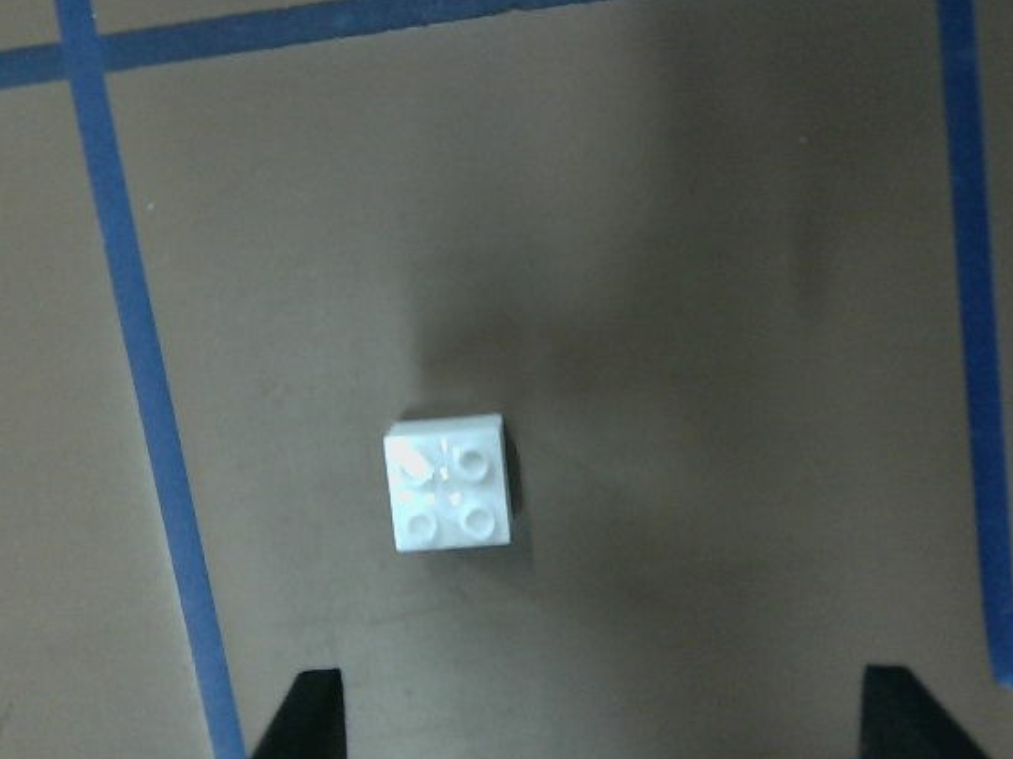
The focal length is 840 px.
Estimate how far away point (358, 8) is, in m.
0.219
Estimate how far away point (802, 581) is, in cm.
23.6
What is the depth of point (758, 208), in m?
0.220
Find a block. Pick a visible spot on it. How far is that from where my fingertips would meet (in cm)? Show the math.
Where the fingertips would meet: pixel (606, 676), depth ≈ 16.0 cm
Block: pixel (446, 462), depth ≈ 22.6 cm
Ahead = object depth - fingertip depth = 22.6 - 16.0 = 6.6 cm
Right of the fingertips ≈ -3.8 cm
Down from the fingertips ≈ -3.3 cm
Total distance = √(ahead² + right² + down²) = √(6.6² + (-3.8)² + (-3.3)²) = 8.3 cm
